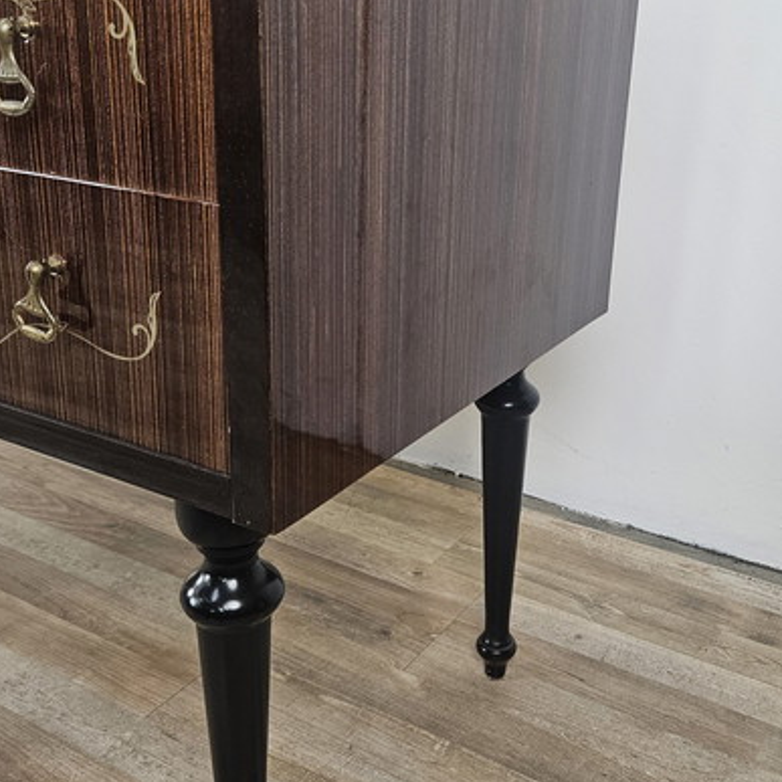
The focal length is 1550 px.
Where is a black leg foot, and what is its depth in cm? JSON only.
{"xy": [237, 712], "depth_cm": 118.1}
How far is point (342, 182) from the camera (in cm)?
105.2
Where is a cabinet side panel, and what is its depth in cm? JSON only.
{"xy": [431, 128], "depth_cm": 114.3}
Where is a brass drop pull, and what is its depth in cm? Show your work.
Location: (9, 67)
Edge pixels: (9, 116), (17, 15)
Apparent size = sqrt((17 - 9)**2 + (116 - 15)**2) = 101 px
Physical size ~ 7.0 cm
Distance = focal length * physical size / apparent size = 1550 * 7.0 / 101 = 107.4 cm
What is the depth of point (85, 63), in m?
1.033
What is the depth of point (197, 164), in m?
1.007
